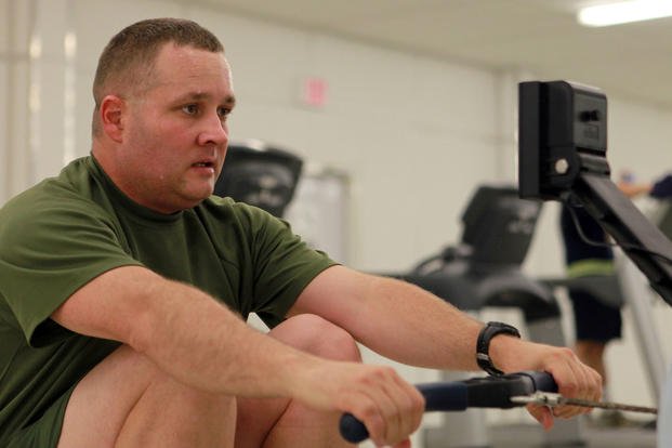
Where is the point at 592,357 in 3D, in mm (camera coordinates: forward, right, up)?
(8521, 1285, -670)

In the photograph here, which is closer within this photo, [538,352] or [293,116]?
[538,352]

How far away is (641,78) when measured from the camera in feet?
42.9

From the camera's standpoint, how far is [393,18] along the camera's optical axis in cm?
1036

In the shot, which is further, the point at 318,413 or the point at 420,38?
the point at 420,38

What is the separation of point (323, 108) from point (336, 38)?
50 cm

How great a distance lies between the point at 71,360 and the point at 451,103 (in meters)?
9.68

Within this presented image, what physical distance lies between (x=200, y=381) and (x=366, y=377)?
38 centimetres

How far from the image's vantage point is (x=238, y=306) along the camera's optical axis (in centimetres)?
301

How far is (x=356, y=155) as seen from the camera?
11136 millimetres

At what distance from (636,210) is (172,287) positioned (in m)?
0.62

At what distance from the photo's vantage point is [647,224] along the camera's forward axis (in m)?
2.18

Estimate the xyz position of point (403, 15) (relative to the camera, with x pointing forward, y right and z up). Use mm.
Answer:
(10244, 404, 1255)

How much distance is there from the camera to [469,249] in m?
7.83

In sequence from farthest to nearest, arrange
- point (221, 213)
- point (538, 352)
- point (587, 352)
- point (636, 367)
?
point (636, 367), point (587, 352), point (221, 213), point (538, 352)

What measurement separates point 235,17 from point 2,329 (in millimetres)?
7633

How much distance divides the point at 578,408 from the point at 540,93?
1.49ft

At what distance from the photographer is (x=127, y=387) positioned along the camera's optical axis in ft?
8.22

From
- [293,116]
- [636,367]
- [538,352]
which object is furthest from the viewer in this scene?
[636,367]

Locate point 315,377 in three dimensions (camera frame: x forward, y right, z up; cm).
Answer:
(200, -2, -18)

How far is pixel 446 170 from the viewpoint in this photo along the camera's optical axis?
1205 cm

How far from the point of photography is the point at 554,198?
2.29m
